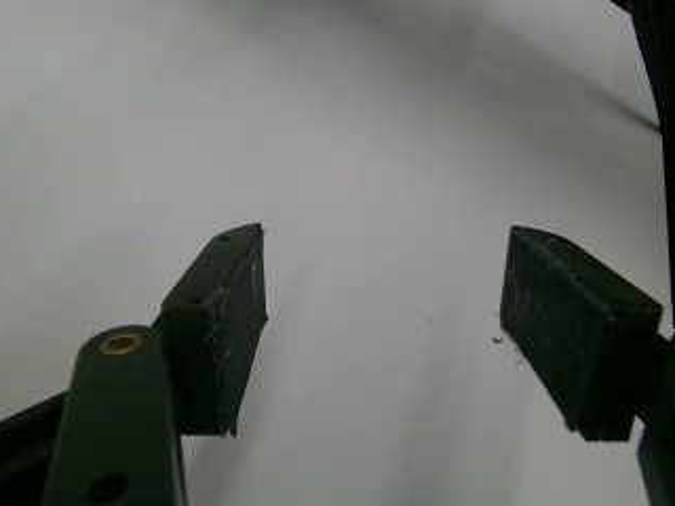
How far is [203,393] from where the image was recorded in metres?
0.07

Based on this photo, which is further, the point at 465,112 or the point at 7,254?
the point at 465,112

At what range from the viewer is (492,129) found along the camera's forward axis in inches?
10.03

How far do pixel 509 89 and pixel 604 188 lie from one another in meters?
0.08

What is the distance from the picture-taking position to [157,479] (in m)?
0.05

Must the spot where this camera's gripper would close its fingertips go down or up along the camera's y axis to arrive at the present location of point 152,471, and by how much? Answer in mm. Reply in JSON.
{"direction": "down", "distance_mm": 21}

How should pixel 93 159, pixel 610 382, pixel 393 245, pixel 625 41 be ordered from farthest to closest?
pixel 625 41 > pixel 393 245 > pixel 93 159 > pixel 610 382

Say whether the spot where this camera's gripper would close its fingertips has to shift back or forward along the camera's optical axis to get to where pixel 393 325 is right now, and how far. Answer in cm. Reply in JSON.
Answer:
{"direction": "forward", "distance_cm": 6.8}

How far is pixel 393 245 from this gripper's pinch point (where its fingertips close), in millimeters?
86

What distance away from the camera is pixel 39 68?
176 mm

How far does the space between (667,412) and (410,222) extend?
0.470 feet

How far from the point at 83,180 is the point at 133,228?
25 mm

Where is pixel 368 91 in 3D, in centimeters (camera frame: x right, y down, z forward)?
(1.6, -8.2, 23.3)

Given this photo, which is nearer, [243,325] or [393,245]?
[243,325]

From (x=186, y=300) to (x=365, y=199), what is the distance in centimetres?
13.9

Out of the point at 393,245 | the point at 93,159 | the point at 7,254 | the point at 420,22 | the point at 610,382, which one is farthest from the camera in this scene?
the point at 420,22

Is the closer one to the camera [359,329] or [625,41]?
[359,329]

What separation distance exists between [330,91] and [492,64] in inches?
4.79

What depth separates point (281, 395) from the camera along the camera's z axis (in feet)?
0.50

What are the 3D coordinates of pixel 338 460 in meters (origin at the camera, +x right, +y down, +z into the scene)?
(0.000, 0.068, 0.150)

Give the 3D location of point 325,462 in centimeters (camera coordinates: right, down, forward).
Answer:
(-0.4, 6.8, 14.8)

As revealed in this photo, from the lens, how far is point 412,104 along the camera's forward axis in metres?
0.24

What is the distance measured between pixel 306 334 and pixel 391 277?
1.77 inches

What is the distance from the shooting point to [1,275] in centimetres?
14.0

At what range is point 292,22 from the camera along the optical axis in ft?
0.78

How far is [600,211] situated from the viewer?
25.7 centimetres

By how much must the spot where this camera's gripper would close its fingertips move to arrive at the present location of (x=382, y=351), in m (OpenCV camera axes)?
(0.007, 0.035, 0.061)
